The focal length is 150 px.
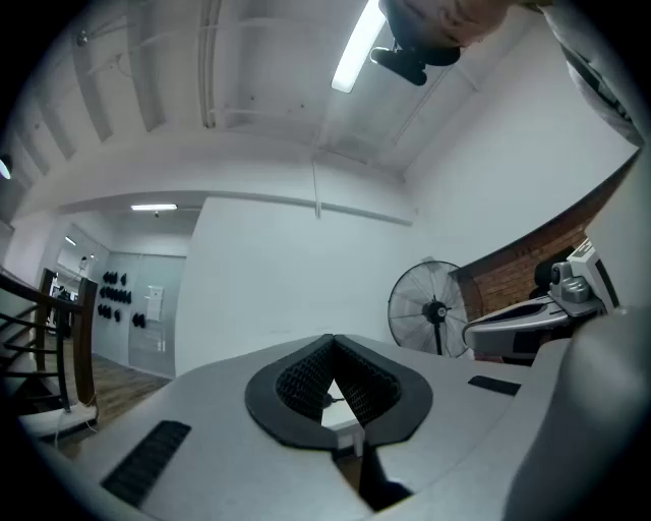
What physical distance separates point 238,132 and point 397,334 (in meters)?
3.053

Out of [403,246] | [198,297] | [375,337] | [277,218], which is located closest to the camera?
[198,297]

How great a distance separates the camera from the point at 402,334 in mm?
1002

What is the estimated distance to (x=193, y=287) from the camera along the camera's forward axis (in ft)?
2.836

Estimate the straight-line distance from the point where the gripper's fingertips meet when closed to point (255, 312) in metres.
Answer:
1.022

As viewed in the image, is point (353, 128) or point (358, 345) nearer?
point (358, 345)

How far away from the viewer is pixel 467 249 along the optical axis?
1265 mm

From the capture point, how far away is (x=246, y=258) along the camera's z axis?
3.552 ft

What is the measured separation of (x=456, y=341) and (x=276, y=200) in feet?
6.629

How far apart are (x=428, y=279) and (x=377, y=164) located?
6.415 ft

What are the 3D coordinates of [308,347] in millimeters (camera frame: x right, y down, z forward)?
(-13, 56, 89)

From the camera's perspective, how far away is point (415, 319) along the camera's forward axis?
1071mm

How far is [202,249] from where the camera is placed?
3.260ft

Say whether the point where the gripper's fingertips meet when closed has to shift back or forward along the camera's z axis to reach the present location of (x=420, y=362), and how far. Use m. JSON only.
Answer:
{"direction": "back", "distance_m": 0.055}

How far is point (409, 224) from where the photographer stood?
186.7 centimetres

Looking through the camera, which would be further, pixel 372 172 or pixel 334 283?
pixel 372 172

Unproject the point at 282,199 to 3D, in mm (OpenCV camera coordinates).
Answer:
(-455, -574, 1397)

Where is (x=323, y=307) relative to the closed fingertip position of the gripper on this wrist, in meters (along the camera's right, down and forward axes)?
(-0.047, 0.308, 0.997)

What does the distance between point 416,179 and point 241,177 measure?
233.6 centimetres

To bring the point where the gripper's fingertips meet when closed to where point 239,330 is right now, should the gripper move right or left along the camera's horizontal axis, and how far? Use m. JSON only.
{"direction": "left", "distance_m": 0.591}

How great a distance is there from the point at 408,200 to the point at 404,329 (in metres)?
1.830

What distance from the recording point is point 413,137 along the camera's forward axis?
5.667ft

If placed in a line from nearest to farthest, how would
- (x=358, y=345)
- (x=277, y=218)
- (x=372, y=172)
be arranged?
(x=358, y=345) < (x=277, y=218) < (x=372, y=172)

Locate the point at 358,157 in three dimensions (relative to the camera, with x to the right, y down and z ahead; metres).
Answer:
(0.444, -1.552, 2.065)

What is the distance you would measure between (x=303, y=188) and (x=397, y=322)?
4.897 ft

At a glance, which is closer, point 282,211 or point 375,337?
point 375,337

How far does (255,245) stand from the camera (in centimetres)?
114.9
